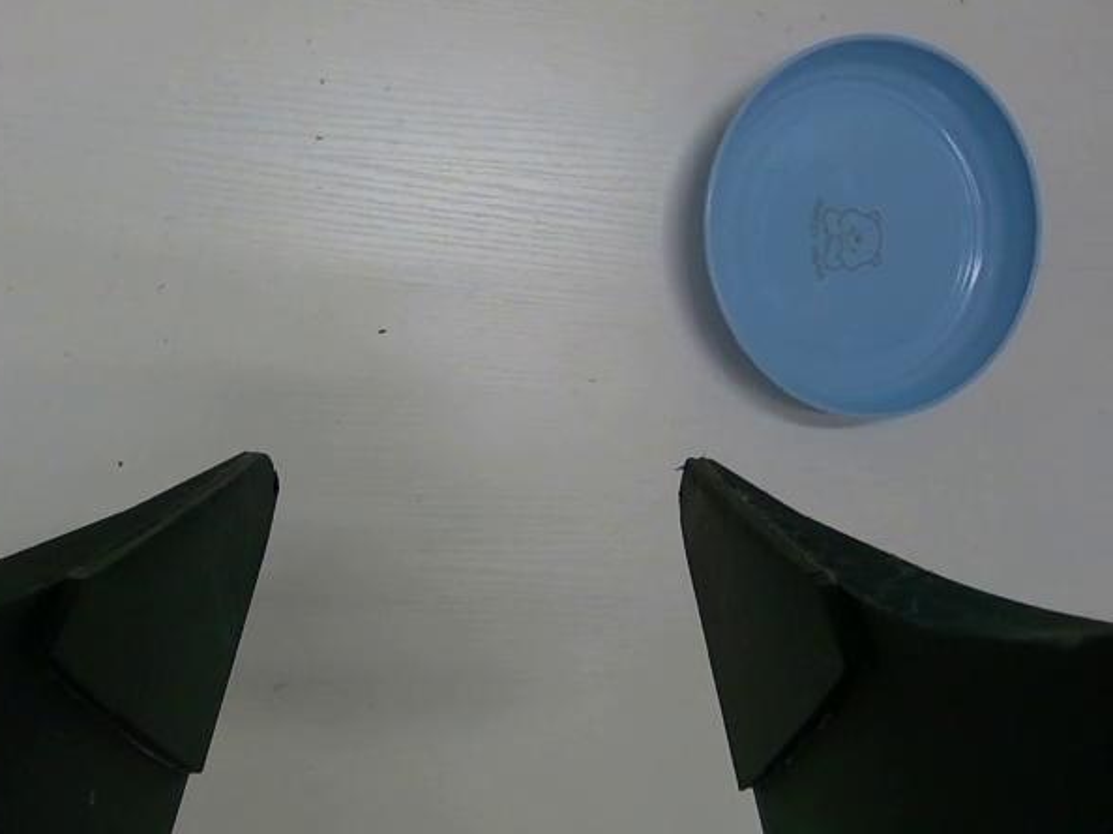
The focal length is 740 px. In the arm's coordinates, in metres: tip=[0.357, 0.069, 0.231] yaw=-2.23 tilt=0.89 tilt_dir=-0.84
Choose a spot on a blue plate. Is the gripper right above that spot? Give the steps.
Blue plate: at (874, 207)
Spot straight below the gripper: (396, 418)
Error right in the picture ≈ 0.260 m
Error up in the picture ≈ 0.115 m
Picture right, in the arm's axes = (cos(yaw), sin(yaw)) = (cos(-2.23), sin(-2.23)) = (-0.612, -0.790)
Picture up, in the arm's axes = (-sin(yaw), cos(yaw)) = (0.790, -0.612)
Move = error right × picture right + error up × picture up = 0.260 × (-0.612, -0.790) + 0.115 × (0.790, -0.612) = (-0.068, -0.276) m
New position = tip + move = (0.357, 0.069) + (-0.068, -0.276) = (0.289, -0.207) m
Distance to move = √((-0.068)² + (-0.276)²) = 0.284 m
Lined up (within 0.02 m)? 0.284 ≥ 0.02, so no
